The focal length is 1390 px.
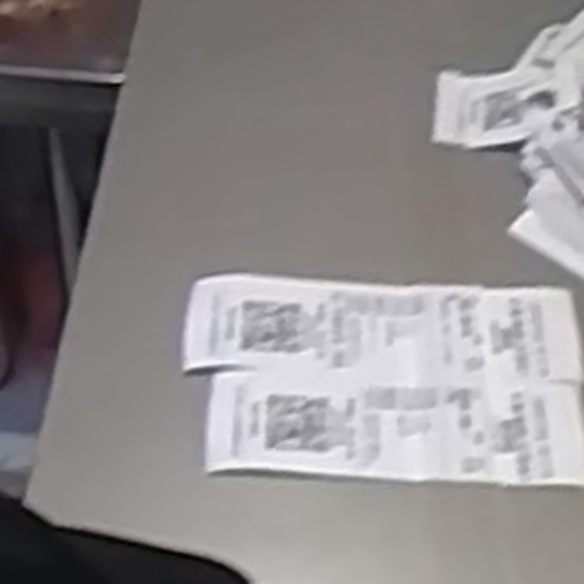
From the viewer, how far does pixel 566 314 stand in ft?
2.264

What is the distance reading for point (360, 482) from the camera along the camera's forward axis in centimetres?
63.8

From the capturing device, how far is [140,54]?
0.865 meters

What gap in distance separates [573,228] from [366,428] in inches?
6.47

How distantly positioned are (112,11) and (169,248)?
185 mm

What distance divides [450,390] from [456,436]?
25 millimetres

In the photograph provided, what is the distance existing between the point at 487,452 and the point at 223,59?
33.8cm

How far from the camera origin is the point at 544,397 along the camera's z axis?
0.661 meters

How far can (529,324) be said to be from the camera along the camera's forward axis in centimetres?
68.9

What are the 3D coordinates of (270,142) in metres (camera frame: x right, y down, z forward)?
(-0.013, -0.090, 0.835)

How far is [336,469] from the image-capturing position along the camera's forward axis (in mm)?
639

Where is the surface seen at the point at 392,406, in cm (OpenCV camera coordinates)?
(4.7, 5.3, 65.8)

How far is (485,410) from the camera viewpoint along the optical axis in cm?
65.7

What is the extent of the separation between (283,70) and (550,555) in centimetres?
36.4

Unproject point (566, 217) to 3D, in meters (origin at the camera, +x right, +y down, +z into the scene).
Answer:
(0.143, -0.039, 0.726)

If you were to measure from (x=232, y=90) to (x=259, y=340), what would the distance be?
23.7 cm

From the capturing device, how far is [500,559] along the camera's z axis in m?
0.626

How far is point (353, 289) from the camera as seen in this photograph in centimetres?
69.7
